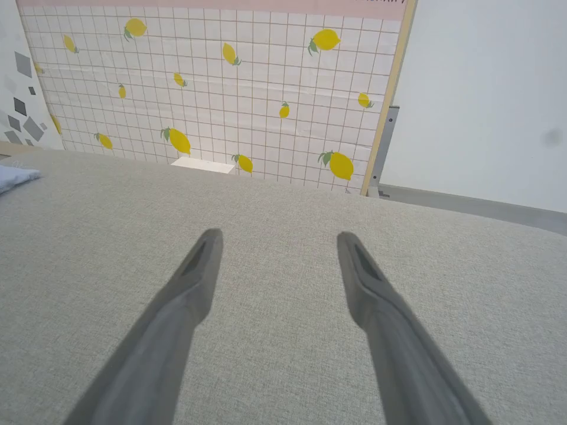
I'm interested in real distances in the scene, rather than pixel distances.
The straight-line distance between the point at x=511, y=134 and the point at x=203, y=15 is 41.7 in.
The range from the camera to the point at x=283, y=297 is 11.3 in.
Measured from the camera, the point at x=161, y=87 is 38.0 in away.
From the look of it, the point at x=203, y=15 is 32.3 in from the camera.
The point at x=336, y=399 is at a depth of 8.6 in.
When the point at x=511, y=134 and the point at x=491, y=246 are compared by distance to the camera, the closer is the point at x=491, y=246.
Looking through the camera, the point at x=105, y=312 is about 10.1 in away.
